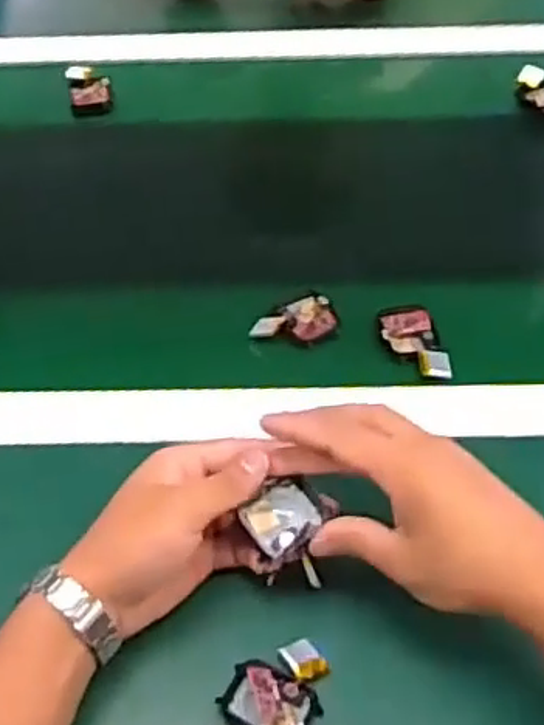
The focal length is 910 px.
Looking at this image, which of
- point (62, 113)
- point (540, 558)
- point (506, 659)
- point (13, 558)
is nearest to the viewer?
point (540, 558)

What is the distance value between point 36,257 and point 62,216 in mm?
46

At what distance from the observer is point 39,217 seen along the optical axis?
81.3 cm

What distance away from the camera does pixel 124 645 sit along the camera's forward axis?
0.473 m

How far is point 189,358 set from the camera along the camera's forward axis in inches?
34.84

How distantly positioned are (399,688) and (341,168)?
509 mm

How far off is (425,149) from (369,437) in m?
0.449

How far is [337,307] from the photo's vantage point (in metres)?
0.635

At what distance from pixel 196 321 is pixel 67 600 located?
472 mm

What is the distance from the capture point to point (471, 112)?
2.646 feet

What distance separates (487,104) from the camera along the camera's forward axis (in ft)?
2.637

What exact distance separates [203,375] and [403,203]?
0.820 feet

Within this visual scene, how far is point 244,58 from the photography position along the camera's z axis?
0.958 meters

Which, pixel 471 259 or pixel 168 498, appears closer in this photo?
pixel 168 498

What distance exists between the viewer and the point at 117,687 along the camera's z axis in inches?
18.03

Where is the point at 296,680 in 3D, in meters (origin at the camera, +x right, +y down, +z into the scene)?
(0.012, 0.163, 0.469)

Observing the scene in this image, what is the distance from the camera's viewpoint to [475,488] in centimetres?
43.8

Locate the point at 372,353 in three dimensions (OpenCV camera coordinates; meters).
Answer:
(0.067, -0.006, 0.615)

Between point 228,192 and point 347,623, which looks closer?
point 347,623

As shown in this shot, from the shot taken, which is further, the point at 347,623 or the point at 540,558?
the point at 347,623

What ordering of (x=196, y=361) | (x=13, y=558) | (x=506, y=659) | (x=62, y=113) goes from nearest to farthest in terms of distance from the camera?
1. (x=506, y=659)
2. (x=13, y=558)
3. (x=62, y=113)
4. (x=196, y=361)

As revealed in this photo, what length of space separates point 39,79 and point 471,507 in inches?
21.71

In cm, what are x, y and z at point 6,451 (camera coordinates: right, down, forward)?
(-16.8, 5.6, 56.6)
